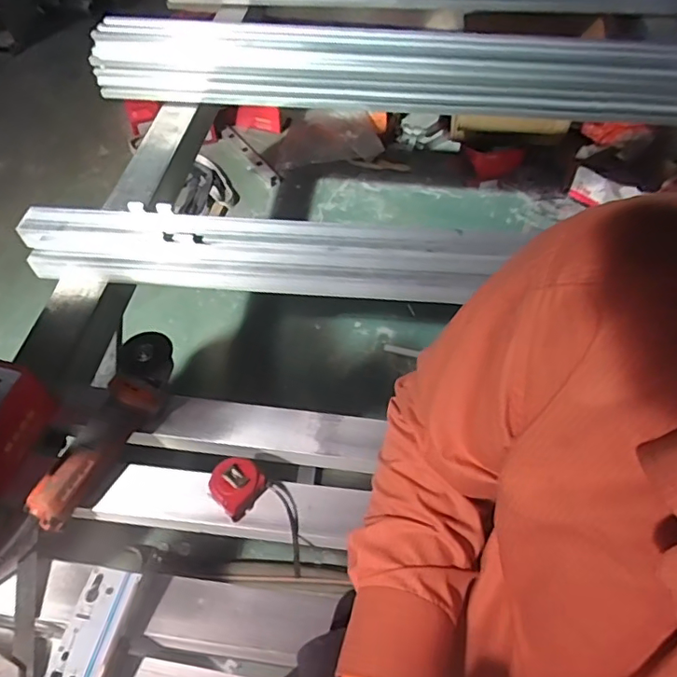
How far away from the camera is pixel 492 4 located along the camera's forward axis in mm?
2178

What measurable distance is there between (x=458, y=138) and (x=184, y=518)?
2110 mm

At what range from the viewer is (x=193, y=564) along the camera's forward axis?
48.96 inches

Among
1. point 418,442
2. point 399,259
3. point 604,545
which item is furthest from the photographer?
point 399,259

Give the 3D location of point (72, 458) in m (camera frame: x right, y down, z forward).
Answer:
(-0.354, 0.159, 0.708)

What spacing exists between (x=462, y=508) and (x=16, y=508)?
65.0 cm

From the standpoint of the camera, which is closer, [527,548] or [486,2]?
[527,548]

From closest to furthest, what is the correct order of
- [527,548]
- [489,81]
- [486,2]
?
[527,548]
[489,81]
[486,2]

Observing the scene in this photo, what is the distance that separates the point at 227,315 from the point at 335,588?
3.065 feet

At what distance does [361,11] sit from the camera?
2.213 meters

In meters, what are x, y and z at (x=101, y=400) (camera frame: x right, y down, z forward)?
(-0.383, 0.100, 0.858)

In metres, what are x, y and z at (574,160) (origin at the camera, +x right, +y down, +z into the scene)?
(1.140, -0.857, 2.565)

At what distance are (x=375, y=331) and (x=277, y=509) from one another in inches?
39.33

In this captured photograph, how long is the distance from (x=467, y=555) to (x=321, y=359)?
122.8 cm

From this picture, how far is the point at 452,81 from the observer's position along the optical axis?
1.466 meters

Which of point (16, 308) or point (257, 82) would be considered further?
point (16, 308)

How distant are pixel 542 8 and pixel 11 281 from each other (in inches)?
88.31

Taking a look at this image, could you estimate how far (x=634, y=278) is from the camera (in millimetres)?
217

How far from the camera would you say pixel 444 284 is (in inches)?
39.99

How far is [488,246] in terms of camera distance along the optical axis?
3.505 feet

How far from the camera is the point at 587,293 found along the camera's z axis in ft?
0.737

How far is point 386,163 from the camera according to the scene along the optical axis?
7.472 ft

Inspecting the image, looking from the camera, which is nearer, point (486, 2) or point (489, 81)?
point (489, 81)
